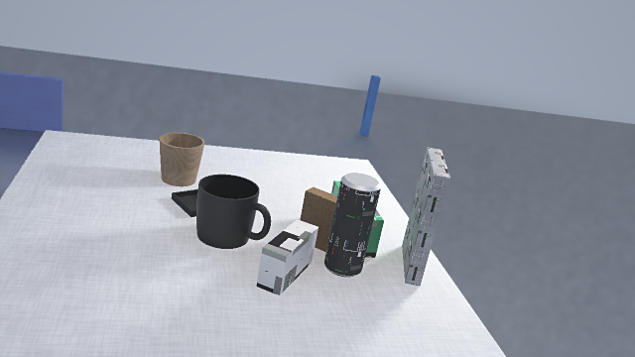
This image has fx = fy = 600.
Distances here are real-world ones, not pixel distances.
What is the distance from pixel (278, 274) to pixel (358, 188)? ~14.5 centimetres
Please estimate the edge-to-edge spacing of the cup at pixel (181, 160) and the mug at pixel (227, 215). ~11.7 centimetres
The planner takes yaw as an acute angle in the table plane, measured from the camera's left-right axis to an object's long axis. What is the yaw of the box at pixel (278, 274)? ~67°
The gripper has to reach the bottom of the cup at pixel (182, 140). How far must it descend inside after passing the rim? ~6.4 centimetres
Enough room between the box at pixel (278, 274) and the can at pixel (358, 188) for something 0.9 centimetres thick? yes
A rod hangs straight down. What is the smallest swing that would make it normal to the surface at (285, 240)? ~0°
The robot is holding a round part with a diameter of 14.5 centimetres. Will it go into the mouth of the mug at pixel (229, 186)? no
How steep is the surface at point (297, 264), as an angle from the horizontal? ~90°
